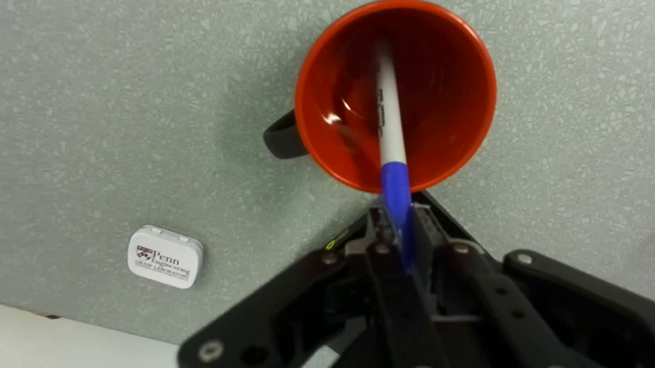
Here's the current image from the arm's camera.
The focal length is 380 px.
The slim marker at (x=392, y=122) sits 19cm from the camera.
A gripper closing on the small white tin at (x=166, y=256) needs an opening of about 6cm.
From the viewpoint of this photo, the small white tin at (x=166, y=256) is 31cm away.
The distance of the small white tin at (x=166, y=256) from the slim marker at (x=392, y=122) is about 23cm.
